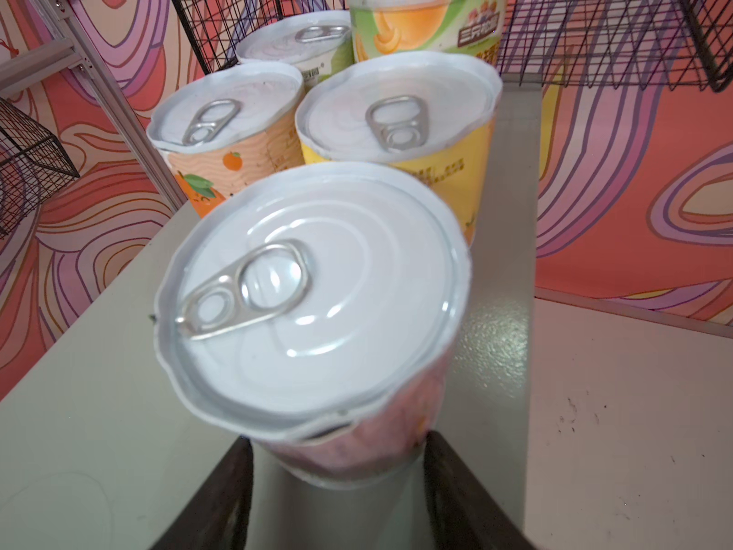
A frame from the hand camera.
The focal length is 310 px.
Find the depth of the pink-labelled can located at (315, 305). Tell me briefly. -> About 6.7 cm.
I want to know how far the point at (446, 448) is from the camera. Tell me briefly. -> It's 8.7 cm away.
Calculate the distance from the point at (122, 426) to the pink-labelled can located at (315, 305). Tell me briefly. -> About 11.1 cm.
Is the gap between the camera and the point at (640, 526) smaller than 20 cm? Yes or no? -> No
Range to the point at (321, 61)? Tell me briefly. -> Looks like 16.5 cm.
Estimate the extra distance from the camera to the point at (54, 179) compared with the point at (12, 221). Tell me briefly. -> That's about 7.7 cm.
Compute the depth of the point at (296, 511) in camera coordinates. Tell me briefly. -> The depth is 9.5 cm.
